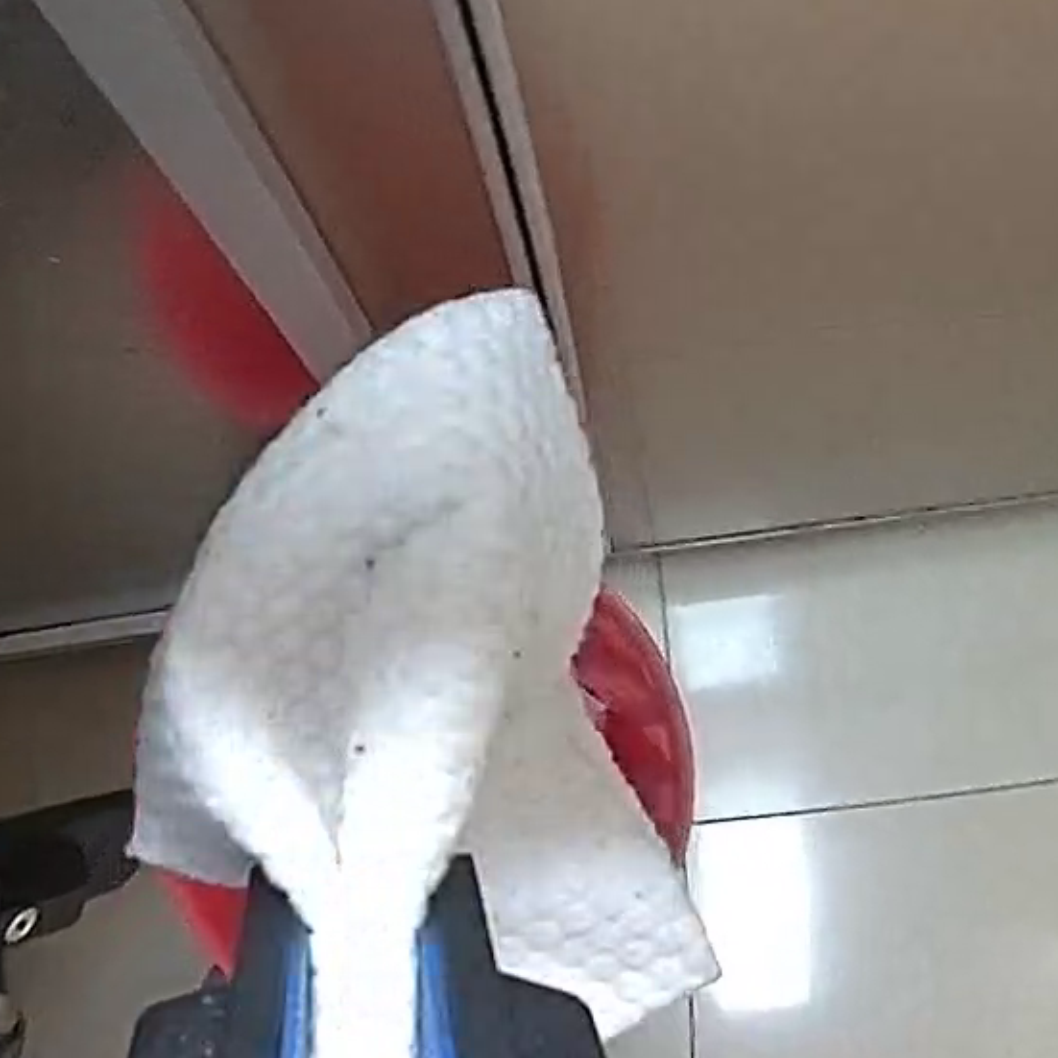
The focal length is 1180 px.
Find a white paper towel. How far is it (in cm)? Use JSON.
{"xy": [363, 711], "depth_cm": 11.5}
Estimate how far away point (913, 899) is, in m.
0.611
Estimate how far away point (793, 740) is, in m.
0.649
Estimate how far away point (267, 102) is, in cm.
23.8
